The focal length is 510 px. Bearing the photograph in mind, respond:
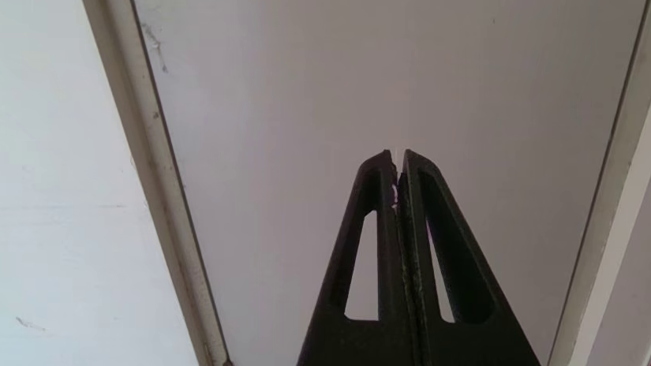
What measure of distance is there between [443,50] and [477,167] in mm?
154

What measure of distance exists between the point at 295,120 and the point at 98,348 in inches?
19.62

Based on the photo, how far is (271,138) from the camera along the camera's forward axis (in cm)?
60.4

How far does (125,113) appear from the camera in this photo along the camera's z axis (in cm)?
57.7

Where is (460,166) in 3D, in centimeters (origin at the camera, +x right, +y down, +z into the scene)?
(16.5, -2.0, 61.1)

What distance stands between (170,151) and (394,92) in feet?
0.905

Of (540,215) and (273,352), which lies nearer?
(540,215)

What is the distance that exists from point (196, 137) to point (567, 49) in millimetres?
423

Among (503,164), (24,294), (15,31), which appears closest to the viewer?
(15,31)

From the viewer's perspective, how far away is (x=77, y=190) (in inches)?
24.83

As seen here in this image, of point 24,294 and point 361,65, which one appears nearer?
point 361,65

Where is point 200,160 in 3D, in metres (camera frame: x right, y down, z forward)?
(-0.149, -0.027, 0.628)

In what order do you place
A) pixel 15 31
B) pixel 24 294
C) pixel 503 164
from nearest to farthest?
pixel 15 31 → pixel 503 164 → pixel 24 294

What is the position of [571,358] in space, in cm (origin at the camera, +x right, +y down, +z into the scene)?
(38.8, 27.6, 77.6)

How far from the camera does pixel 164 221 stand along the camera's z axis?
26.46 inches

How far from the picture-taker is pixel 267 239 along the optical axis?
69.0 centimetres

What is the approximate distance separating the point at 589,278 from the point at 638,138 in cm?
22.1

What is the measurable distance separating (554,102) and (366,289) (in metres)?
0.351

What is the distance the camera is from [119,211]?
64.5 cm

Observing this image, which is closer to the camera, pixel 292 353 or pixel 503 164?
pixel 503 164

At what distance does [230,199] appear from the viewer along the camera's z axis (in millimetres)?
657

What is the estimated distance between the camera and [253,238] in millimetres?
692

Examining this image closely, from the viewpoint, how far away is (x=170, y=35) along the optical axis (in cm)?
54.4
